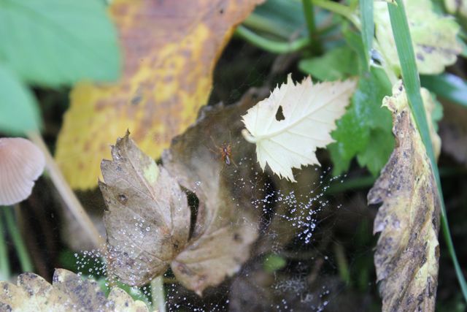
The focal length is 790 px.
What does the yellow autumn leaf at (296, 123) measure across? I need it in centimeters. Tell me briefly. Answer: The width across the yellow autumn leaf at (296, 123) works out to 2.1 centimetres.
The yellow autumn leaf at (296, 123) length? I need it in centimeters. Tell me briefly. Answer: Judging from the image, the yellow autumn leaf at (296, 123) is about 3.1 centimetres long.
Is the width of the brown spotted leaf at (217, 193) above 4 centimetres? True or false? Answer: False
